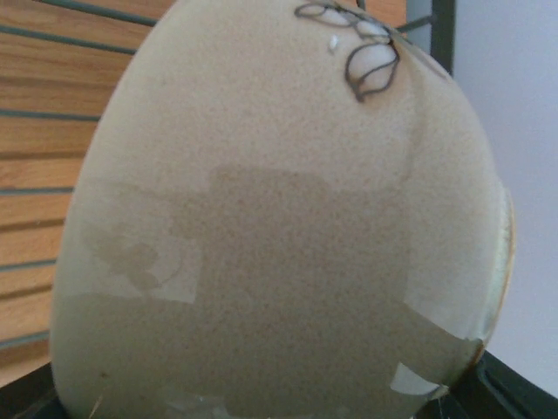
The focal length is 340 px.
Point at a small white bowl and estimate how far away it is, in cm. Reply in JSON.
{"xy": [279, 227], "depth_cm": 6.0}
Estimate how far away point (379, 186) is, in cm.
6.2
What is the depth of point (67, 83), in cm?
15.1
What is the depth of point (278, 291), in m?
0.060
